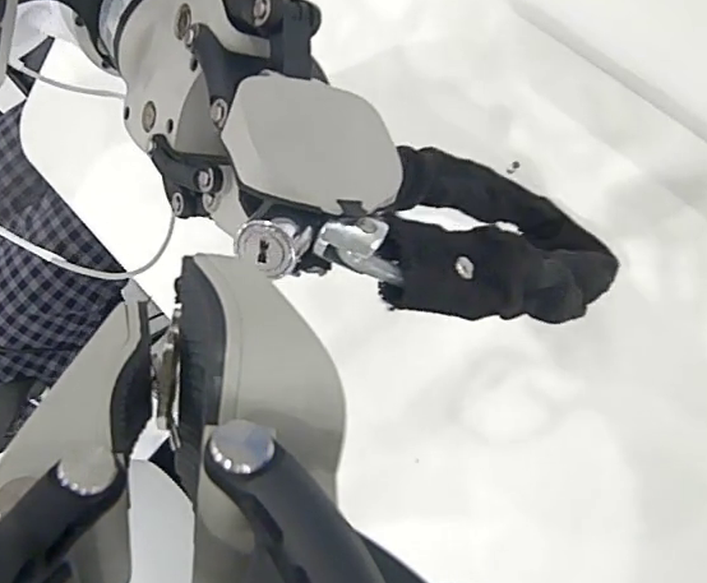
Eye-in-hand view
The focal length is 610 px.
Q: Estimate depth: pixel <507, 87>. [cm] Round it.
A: Approximately 47 cm
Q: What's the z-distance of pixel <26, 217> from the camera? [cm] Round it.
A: Approximately 74 cm
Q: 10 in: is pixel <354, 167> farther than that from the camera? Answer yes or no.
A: No
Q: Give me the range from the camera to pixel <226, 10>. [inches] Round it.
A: Approximately 8 in
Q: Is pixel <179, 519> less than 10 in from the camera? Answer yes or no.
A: No
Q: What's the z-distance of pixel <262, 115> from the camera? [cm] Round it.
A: Approximately 18 cm
